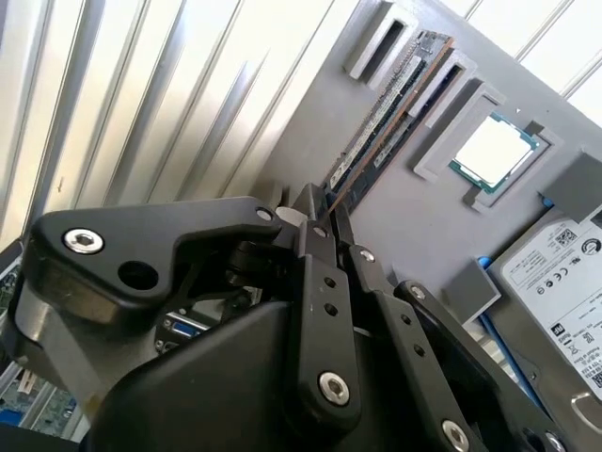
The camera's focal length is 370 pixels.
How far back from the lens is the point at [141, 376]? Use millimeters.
57 mm
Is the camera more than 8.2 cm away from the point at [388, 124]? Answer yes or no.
yes
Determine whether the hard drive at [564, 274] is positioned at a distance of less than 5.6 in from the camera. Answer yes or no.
no
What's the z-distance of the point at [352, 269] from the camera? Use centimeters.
12 cm
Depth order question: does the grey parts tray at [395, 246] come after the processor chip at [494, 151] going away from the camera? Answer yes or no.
yes
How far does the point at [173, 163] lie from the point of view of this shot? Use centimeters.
23 cm
